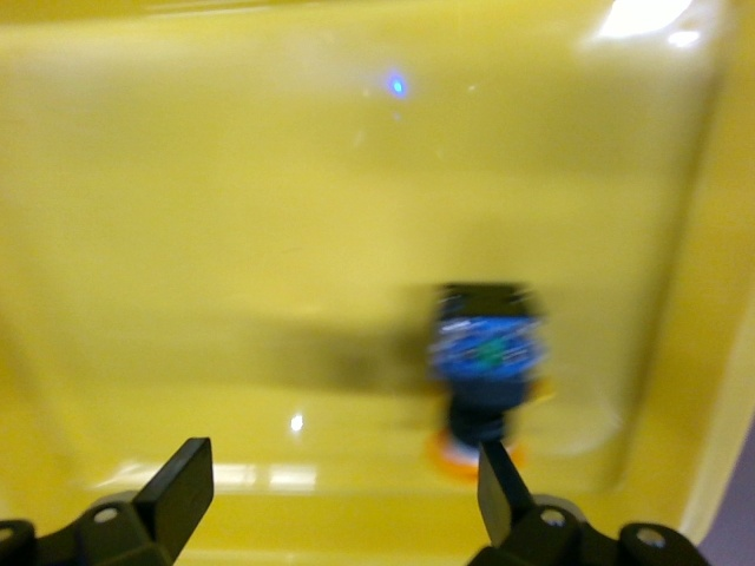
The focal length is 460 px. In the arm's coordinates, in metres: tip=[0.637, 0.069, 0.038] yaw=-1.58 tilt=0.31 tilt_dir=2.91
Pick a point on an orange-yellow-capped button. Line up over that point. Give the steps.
Orange-yellow-capped button: pixel (486, 342)
Spot straight below the gripper: (361, 378)
Error right in the picture ≈ 0.047 m
Error up in the picture ≈ 0.036 m
Picture right, in the arm's axes = (cos(yaw), sin(yaw)) = (cos(-1.58), sin(-1.58)) = (-0.009, -1.000)
Picture up, in the arm's axes = (-sin(yaw), cos(yaw)) = (1.000, -0.009)
Move = error right × picture right + error up × picture up = 0.047 × (-0.009, -1.000) + 0.036 × (1.000, -0.009) = (0.036, -0.047) m
New position = tip + move = (0.637, 0.069) + (0.036, -0.047) = (0.673, 0.022) m
Distance to move = √(0.036² + (-0.047)²) = 0.059 m
Lined up before moving (within 0.02 m)? 0.059 ≥ 0.02, so no
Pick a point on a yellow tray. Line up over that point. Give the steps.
Yellow tray: pixel (237, 236)
Spot straight below the gripper: (361, 378)
Error right in the picture ≈ -0.047 m
Error up in the picture ≈ 0.067 m
Picture right, in the arm's axes = (cos(yaw), sin(yaw)) = (cos(-1.58), sin(-1.58)) = (-0.009, -1.000)
Picture up, in the arm's axes = (-sin(yaw), cos(yaw)) = (1.000, -0.009)
Move = error right × picture right + error up × picture up = -0.047 × (-0.009, -1.000) + 0.067 × (1.000, -0.009) = (0.067, 0.046) m
New position = tip + move = (0.637, 0.069) + (0.067, 0.046) = (0.704, 0.115) m
Distance to move = √(0.067² + 0.046²) = 0.081 m
Lined up before moving (within 0.02 m)? 0.081 ≥ 0.02, so no
